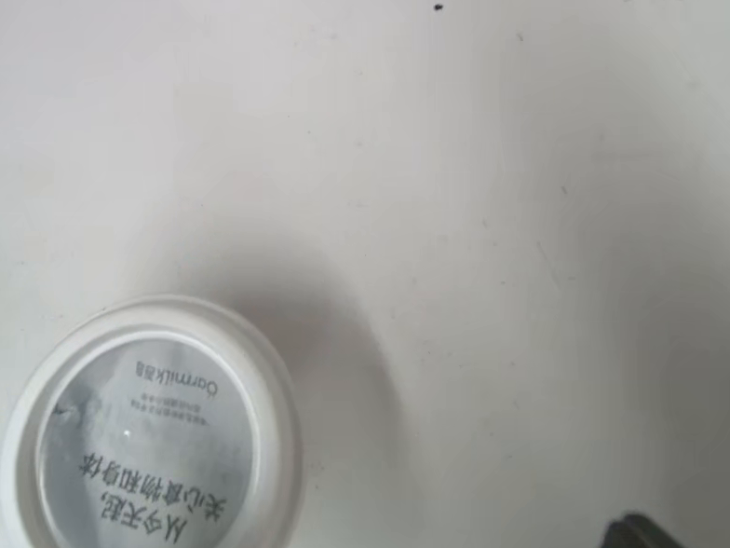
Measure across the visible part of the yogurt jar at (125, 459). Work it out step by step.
Actual size ≈ 6.7 cm
Edges: (7, 434), (298, 497)
Size in pixels = sqrt((298 - 7)^2 + (497 - 434)^2) = 298 px
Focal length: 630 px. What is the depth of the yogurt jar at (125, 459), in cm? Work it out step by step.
Depth = focal length * actual size / size in pixels = 630 * 6.7 / 298 = 14.2 cm
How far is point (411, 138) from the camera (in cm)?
24.7
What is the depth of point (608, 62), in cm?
25.9
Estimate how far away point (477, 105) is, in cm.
25.2
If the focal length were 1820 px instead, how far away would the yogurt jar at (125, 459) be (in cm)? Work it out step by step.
Depth = focal length * actual size / size in pixels = 1820 * 6.7 / 298 = 40.9 cm
